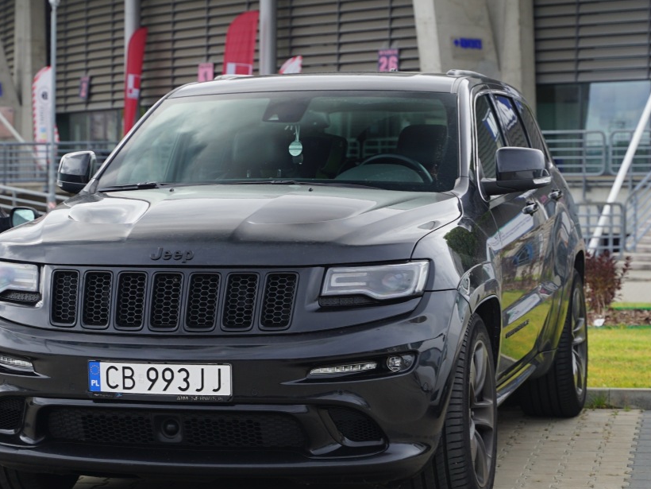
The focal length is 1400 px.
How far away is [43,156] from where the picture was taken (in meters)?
40.3

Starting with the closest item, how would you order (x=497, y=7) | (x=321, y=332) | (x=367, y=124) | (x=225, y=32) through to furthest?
(x=321, y=332), (x=367, y=124), (x=497, y=7), (x=225, y=32)

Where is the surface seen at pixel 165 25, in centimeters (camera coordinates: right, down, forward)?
(-466, -638, 4071)

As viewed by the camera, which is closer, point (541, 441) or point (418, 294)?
point (418, 294)

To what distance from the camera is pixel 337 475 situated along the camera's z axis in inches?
202

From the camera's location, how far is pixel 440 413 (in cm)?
520

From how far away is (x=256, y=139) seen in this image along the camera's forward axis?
6.51 meters

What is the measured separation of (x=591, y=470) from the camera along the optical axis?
678 cm

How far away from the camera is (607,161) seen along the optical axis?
101 feet

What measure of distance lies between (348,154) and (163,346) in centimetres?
166

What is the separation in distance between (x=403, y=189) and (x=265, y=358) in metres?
1.40

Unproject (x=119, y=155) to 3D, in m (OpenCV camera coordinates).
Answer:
(-0.99, -0.43, 6.72)

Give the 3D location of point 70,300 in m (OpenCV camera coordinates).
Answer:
(-0.98, 0.22, 5.32)

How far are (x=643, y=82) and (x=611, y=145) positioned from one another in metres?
2.47

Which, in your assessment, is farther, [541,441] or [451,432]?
[541,441]

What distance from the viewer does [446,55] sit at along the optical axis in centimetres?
3124

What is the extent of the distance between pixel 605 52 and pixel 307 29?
8.23 meters

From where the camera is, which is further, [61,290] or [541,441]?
[541,441]

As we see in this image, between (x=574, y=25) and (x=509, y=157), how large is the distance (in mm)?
27367

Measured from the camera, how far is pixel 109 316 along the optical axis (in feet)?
17.2

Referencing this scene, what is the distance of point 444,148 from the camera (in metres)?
6.36

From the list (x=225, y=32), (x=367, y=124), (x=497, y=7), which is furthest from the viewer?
(x=225, y=32)

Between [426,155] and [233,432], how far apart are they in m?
1.80
